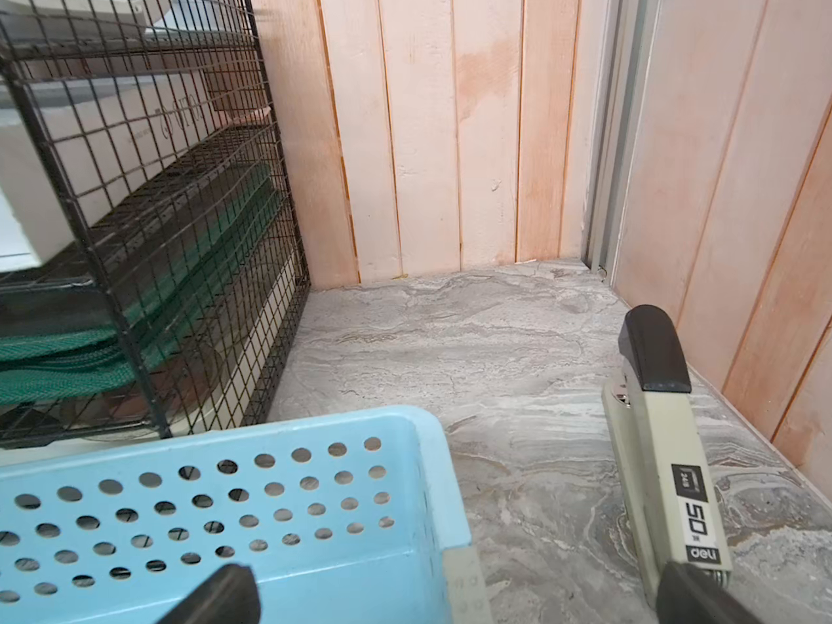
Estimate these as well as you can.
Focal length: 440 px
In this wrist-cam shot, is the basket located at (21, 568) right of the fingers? no
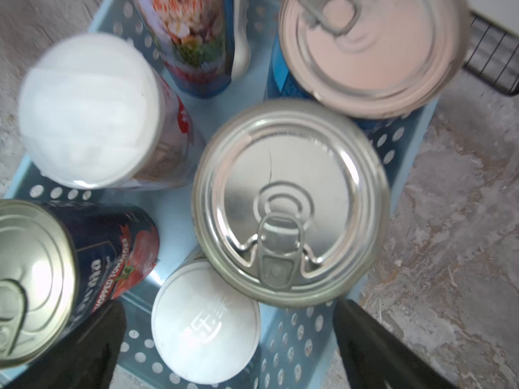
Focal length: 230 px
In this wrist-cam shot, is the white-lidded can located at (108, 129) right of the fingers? no
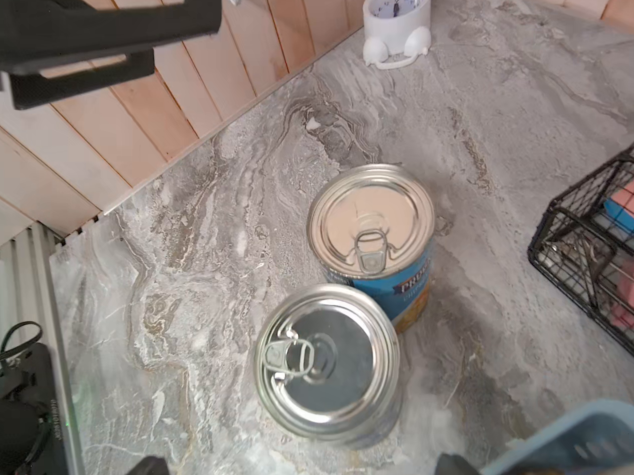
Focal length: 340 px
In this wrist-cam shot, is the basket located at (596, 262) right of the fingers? yes
